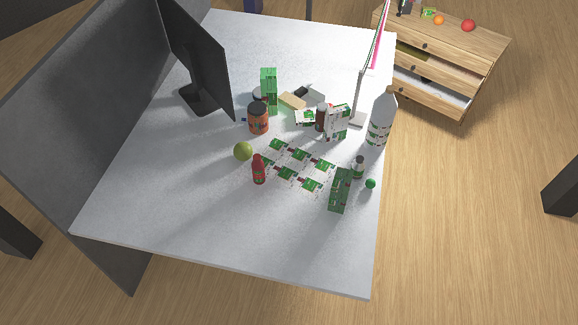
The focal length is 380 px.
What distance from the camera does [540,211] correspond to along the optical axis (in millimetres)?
2190

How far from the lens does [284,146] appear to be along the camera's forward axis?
1.56 meters

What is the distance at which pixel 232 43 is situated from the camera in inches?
77.90

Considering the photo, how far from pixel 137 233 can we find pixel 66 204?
259 mm

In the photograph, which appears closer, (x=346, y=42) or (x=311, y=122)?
(x=311, y=122)

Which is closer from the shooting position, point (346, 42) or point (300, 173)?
point (300, 173)

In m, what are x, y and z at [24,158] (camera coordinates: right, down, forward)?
(-0.763, -0.010, 1.093)

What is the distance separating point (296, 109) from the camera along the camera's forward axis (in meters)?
1.66

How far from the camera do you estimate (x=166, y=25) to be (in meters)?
1.67

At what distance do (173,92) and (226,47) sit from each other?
0.40 m

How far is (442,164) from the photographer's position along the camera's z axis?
2.39 meters

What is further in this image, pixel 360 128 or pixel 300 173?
pixel 360 128

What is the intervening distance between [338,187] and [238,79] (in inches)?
32.74

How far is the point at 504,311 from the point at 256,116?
153.4 centimetres

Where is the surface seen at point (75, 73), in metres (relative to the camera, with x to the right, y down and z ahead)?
(-0.692, -0.290, 1.229)

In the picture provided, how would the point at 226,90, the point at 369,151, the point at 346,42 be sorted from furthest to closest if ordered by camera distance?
the point at 346,42, the point at 369,151, the point at 226,90

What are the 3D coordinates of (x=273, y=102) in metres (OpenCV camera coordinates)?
(-0.064, -0.256, 1.605)

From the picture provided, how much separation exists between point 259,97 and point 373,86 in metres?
0.54

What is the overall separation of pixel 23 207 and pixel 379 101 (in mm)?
2102

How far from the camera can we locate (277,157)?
1527mm

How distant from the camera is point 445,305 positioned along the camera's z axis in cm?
186.8

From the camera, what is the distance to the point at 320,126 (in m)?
1.57

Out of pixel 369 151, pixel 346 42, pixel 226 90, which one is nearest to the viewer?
pixel 226 90
